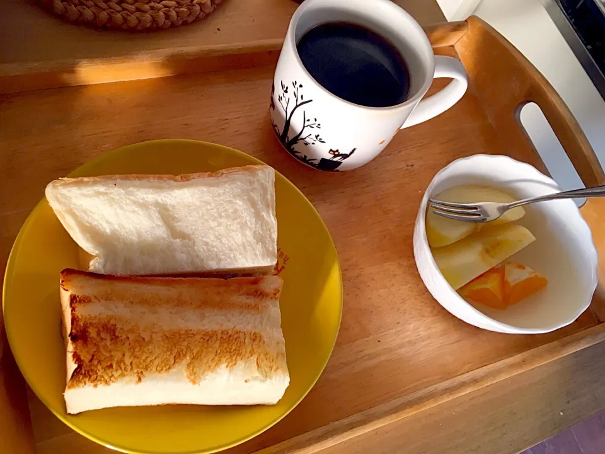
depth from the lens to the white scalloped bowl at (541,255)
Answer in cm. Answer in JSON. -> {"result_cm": 50.7}
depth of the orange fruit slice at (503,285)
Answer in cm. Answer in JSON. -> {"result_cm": 48.3}
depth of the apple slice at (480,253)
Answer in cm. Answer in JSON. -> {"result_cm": 48.2}
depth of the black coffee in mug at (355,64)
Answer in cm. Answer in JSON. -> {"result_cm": 48.2}
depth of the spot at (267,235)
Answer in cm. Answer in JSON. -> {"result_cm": 45.2}
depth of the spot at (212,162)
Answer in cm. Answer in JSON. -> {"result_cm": 48.1}
